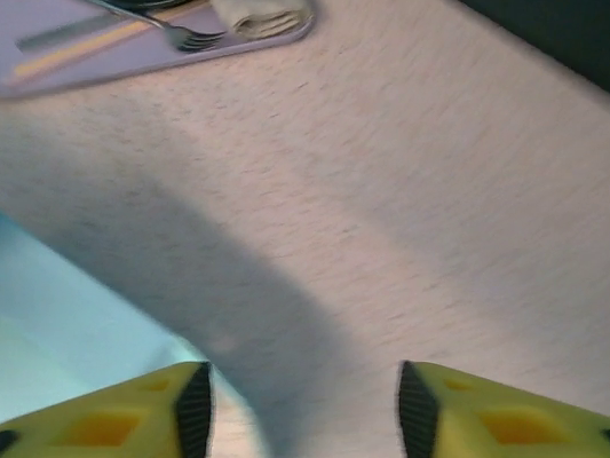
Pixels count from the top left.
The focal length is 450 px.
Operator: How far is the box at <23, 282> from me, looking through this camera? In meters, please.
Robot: Close to 0.212 m.
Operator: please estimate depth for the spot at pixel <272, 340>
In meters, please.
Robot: The camera is 0.311 m from the spot at pixel <272, 340>.
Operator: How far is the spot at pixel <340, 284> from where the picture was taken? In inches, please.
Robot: I'd say 12.9 in.
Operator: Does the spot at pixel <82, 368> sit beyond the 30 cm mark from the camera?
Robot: No.
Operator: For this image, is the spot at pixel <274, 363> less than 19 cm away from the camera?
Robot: No.
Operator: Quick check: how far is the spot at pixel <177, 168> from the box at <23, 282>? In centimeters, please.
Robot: Best guess: 16.4 cm.
